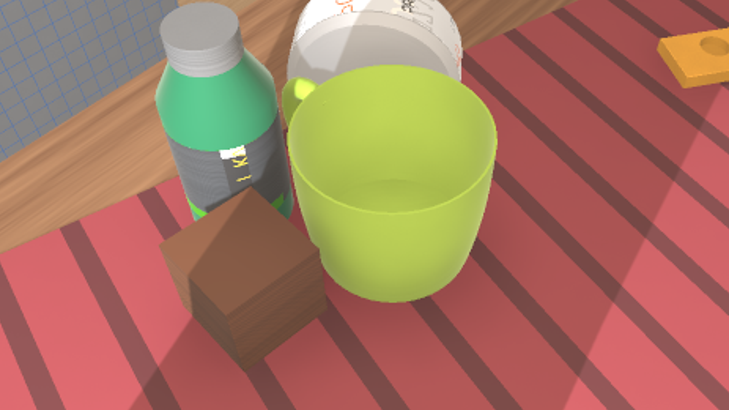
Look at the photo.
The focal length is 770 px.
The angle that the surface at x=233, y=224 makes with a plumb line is 90 degrees.
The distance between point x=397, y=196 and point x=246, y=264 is 10.4 centimetres.
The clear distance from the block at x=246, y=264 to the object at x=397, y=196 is 0.7 centimetres.
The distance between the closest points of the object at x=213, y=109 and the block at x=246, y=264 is 0.6 centimetres.
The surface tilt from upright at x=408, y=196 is 90 degrees.
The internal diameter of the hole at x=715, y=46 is 1.8 centimetres.
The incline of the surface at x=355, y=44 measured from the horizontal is 90 degrees.
